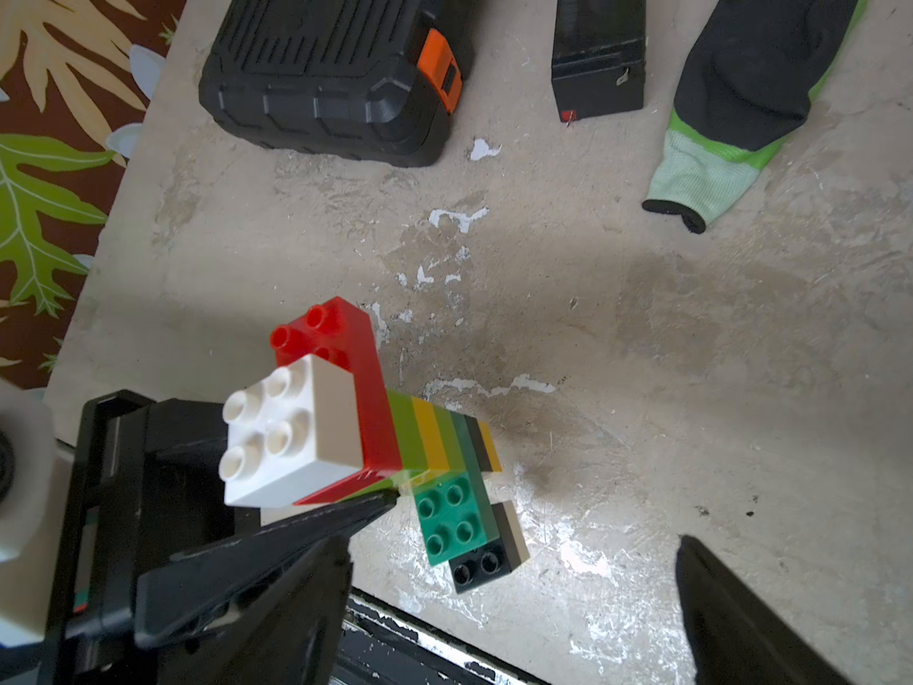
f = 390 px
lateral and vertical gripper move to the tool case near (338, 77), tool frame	left by 14.6 cm, then up by 12.9 cm
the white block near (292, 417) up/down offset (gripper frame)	up by 2.1 cm
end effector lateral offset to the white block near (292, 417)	left by 6.1 cm
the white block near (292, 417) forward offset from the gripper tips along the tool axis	2.6 cm
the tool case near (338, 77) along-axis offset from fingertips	32.5 cm
